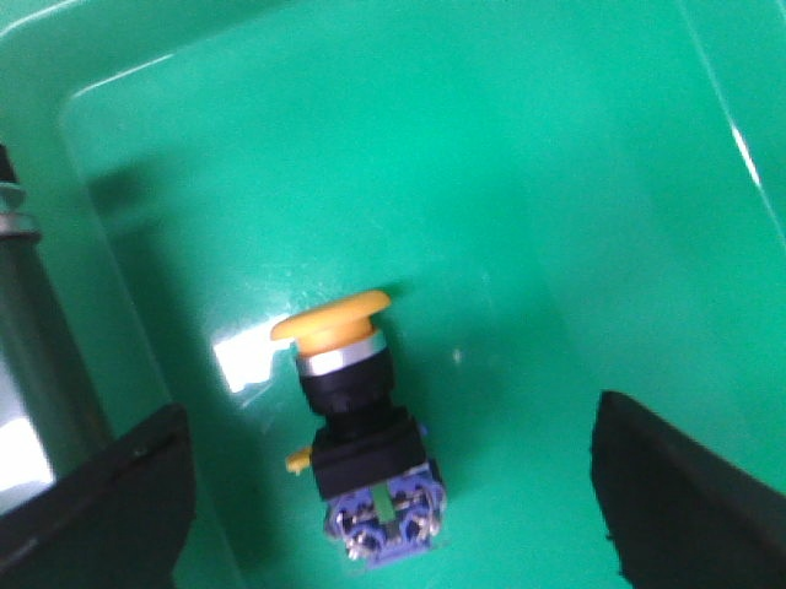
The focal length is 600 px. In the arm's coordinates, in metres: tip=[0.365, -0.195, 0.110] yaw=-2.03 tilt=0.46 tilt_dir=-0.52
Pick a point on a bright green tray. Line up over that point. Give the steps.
Bright green tray: at (555, 177)
Going straight down, the gripper lands at: (395, 406)
Error right in the image ≈ 0.060 m
Error up in the image ≈ 0.079 m
Image right, in the arm's axes = (cos(yaw), sin(yaw)) = (cos(-2.03), sin(-2.03)) = (-0.443, -0.896)
Image up, in the arm's axes = (-sin(yaw), cos(yaw)) = (0.896, -0.443)
Move = error right × image right + error up × image up = 0.060 × (-0.443, -0.896) + 0.079 × (0.896, -0.443) = (0.044, -0.089) m
New position = tip + move = (0.365, -0.195) + (0.044, -0.089) = (0.409, -0.284) m
Length of the move = √(0.044² + (-0.089)²) = 0.099 m
Lined up already (within 0.02 m)? 0.099 ≥ 0.02, so no
